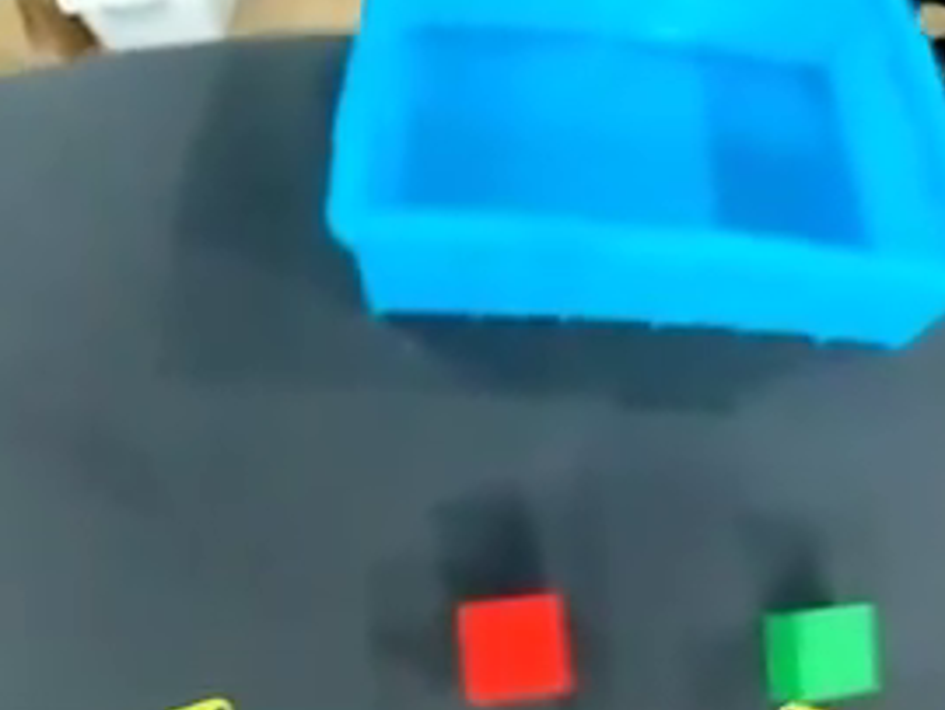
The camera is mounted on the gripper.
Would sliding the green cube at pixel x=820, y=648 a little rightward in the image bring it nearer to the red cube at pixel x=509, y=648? no
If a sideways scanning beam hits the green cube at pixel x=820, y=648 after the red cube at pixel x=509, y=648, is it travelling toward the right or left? right
